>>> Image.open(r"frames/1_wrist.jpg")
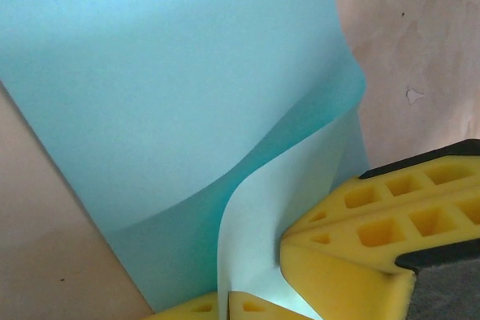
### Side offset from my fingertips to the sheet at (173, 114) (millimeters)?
Taken left-right from the claw, the sheet at (173, 114) is located 13mm left.

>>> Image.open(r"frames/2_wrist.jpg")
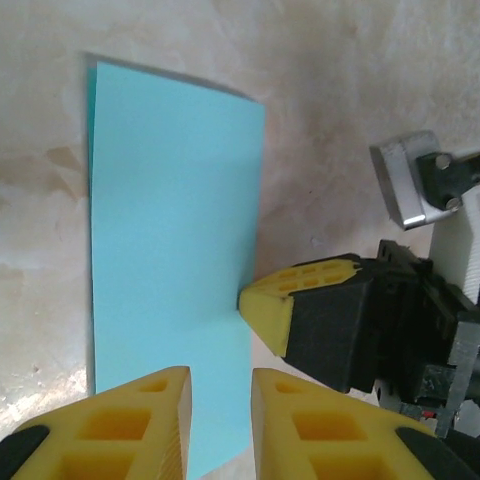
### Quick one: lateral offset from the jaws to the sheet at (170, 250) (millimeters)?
To line the gripper up with the sheet at (170, 250), it needs to move 24mm left.

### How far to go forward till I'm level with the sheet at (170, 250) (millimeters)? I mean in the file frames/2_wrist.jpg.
Projected onto the approach axis, the distance from the fingertips to the sheet at (170, 250) comes to 96mm.

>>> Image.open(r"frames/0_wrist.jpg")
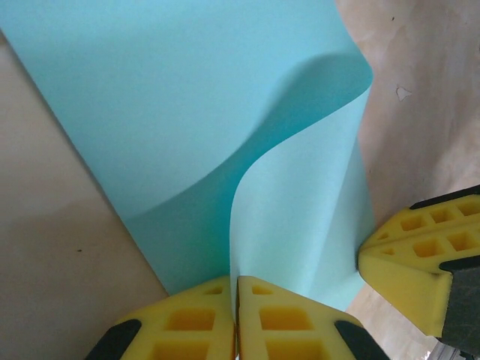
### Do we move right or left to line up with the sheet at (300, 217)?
Relative to the gripper, the sheet at (300, 217) is on the right.

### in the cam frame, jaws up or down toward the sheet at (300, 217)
Judging by the wrist camera, the tool tip reaches alignment with the sheet at (300, 217) by moving up.

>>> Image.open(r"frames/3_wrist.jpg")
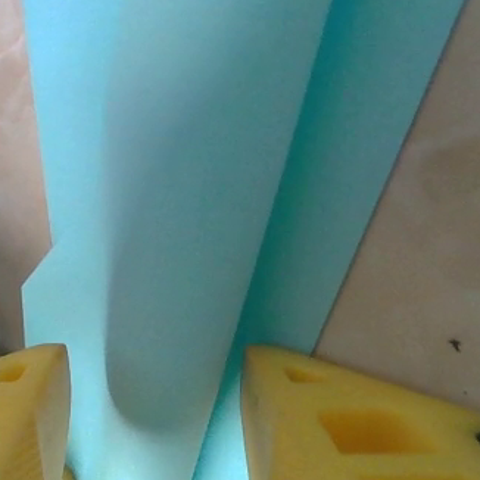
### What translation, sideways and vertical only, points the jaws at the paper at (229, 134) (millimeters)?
Pointing the fingers straight at the paper at (229, 134) calls for a shift of 9mm right and 42mm up.

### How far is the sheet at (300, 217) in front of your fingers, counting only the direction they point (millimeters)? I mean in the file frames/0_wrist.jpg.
For the fingertips to be even with the sheet at (300, 217), the arm must advance 21mm.

